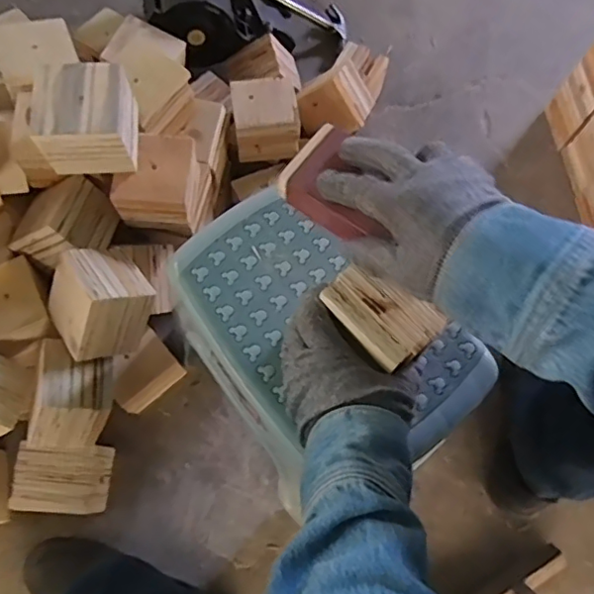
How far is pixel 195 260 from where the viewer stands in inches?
22.17

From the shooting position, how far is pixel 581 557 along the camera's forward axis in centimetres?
74.7

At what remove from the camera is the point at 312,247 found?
573mm

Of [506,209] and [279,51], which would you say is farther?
[279,51]

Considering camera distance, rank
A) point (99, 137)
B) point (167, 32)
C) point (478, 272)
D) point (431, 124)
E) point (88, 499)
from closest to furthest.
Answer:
point (478, 272)
point (99, 137)
point (88, 499)
point (167, 32)
point (431, 124)

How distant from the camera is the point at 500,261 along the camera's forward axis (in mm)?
358

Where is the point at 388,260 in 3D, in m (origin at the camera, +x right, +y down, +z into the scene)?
(0.068, -0.027, 0.412)

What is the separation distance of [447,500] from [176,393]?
42.0 cm

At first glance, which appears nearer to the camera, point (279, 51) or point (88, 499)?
point (88, 499)

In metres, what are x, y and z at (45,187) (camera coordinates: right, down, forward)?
(-0.341, -0.148, 0.752)

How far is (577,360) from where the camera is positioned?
0.338 m

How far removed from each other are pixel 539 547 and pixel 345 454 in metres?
0.521

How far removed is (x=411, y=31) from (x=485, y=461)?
0.807 meters

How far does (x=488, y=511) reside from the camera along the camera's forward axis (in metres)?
0.775

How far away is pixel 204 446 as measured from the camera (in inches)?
31.37

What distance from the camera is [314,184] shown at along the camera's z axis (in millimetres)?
455

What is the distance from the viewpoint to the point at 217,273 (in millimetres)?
558

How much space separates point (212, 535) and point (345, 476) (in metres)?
0.474

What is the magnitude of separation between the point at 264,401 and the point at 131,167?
33.0 cm

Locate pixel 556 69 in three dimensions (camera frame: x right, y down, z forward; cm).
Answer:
(49.3, -43.1, 105.4)

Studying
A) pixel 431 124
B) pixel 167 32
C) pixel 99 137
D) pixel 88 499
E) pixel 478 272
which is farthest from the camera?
pixel 431 124

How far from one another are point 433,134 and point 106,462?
0.784 metres

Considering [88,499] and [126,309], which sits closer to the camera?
[126,309]
